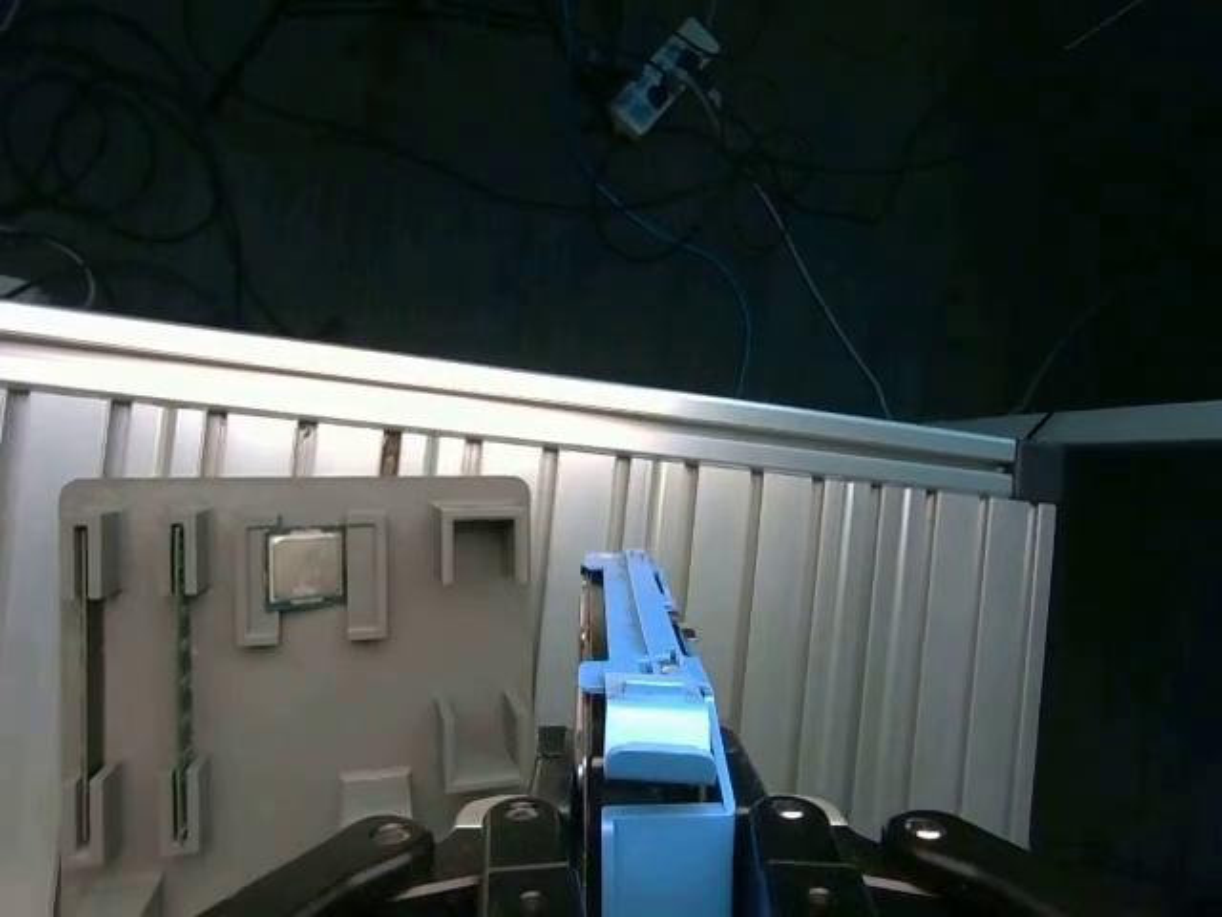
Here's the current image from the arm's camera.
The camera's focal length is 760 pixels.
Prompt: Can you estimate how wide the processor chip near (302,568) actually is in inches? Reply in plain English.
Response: About 1.3 inches.

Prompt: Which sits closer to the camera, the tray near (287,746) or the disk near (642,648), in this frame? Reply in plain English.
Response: Should be the disk.

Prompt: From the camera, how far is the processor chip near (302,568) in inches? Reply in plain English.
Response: 13.5 inches or so.

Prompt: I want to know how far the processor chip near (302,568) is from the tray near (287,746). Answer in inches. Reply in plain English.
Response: They're about 3.3 inches apart.

